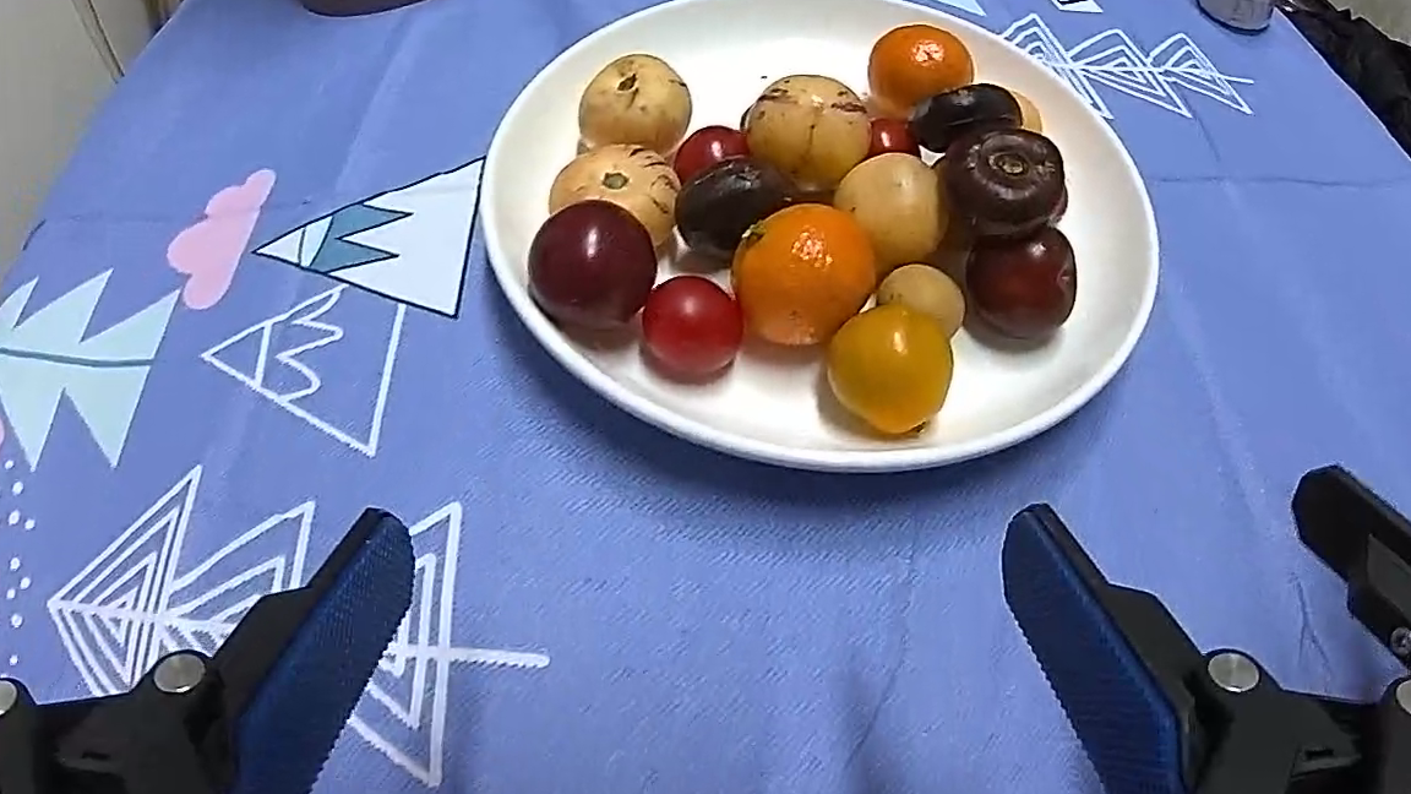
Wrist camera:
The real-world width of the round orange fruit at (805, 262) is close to 45 mm.
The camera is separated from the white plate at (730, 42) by 352 mm.
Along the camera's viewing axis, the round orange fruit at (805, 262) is 226 mm out.
